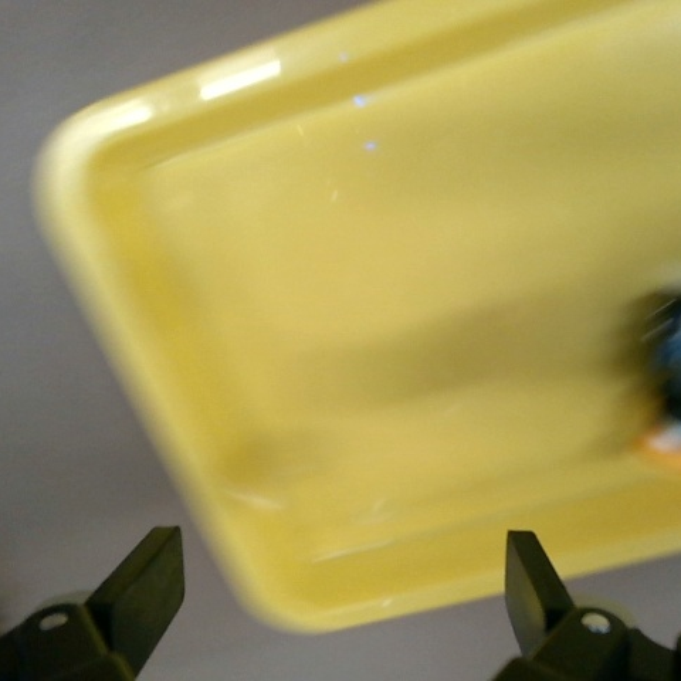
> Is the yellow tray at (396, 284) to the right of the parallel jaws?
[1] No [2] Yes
2
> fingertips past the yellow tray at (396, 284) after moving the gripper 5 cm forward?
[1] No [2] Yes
1
